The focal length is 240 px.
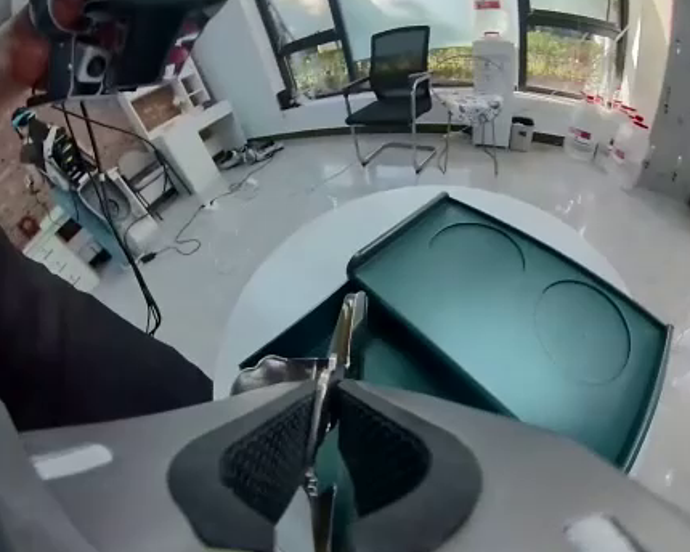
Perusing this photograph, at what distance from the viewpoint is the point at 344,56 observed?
203.7 cm

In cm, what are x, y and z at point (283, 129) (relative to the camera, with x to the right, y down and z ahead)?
(-76.8, -185.8, 269.3)

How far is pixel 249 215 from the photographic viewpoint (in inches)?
71.45

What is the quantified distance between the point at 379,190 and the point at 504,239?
155.2 cm

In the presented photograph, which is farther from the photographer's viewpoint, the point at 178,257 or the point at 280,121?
the point at 280,121

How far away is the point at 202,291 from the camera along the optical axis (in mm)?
1393

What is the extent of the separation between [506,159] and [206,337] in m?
2.394

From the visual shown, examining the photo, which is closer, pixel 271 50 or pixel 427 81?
pixel 427 81

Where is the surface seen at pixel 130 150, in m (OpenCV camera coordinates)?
(-2.432, -1.418, 1.962)

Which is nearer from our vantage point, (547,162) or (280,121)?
(547,162)

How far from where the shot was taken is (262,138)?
9.478ft

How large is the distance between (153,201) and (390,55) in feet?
9.670

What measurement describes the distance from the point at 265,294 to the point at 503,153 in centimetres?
218.9

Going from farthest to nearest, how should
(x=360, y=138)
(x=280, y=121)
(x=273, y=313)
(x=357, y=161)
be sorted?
(x=280, y=121) > (x=360, y=138) > (x=357, y=161) > (x=273, y=313)

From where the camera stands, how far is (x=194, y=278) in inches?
58.51

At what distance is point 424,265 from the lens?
0.667 ft

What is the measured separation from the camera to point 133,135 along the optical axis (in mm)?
1911

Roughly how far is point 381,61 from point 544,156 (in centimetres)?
150.2

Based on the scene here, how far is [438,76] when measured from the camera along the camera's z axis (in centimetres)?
187.1

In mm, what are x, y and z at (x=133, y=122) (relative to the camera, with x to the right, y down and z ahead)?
(-2369, -1714, 1859)

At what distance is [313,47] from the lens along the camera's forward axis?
204.0cm

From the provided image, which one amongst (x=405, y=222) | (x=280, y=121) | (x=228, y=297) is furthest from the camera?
(x=280, y=121)

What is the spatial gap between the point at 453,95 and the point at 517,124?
2.101 ft
